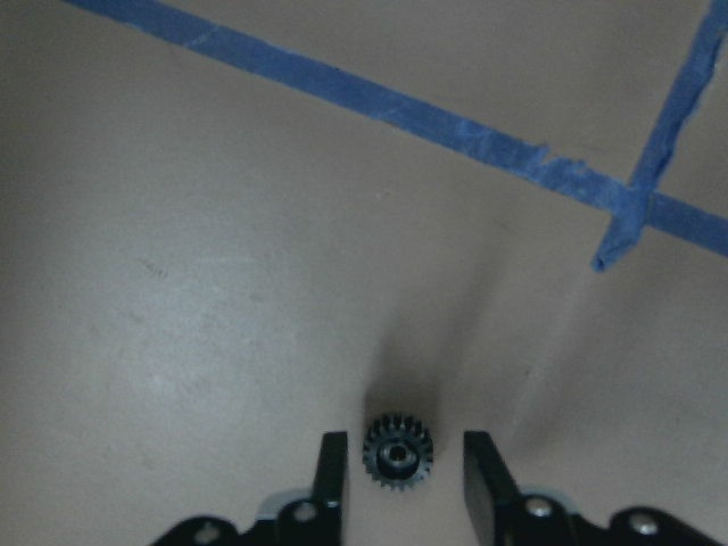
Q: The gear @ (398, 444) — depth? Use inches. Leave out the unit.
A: 6.3
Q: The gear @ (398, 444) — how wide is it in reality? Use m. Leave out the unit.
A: 0.021
